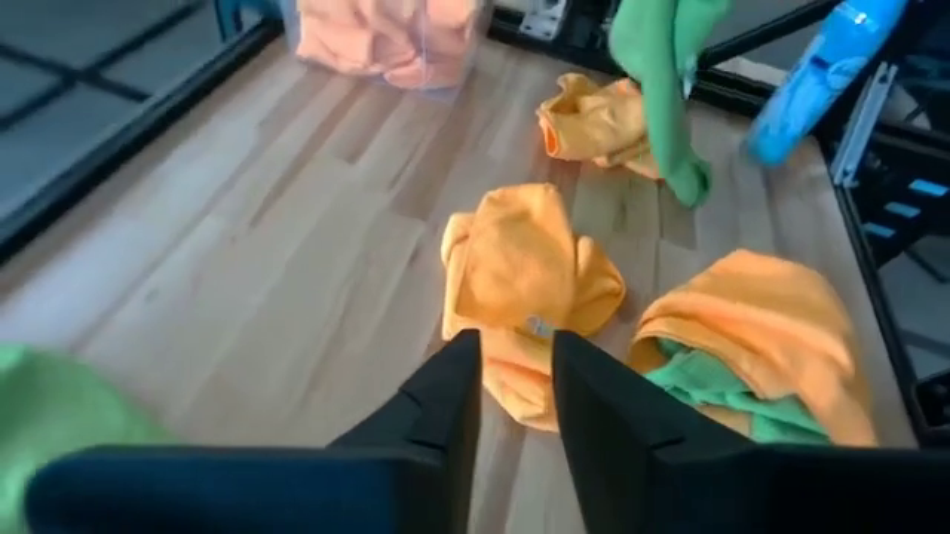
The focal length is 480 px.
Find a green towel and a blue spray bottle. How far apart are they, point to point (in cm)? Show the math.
Green towel: at (67, 414), depth ~ 28.5 cm
Blue spray bottle: at (858, 24), depth ~ 47.1 cm
Difference across the image ~ 70.5 cm
Depth difference = 47.1 - 28.5 = 18.6 cm
Straight-line distance = sqrt(difference across the image**2 + depth difference**2) = sqrt(70.5**2 + 18.6**2) = 72.9 cm
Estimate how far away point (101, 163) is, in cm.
42.0
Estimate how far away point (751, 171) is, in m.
0.596
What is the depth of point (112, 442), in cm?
28.0
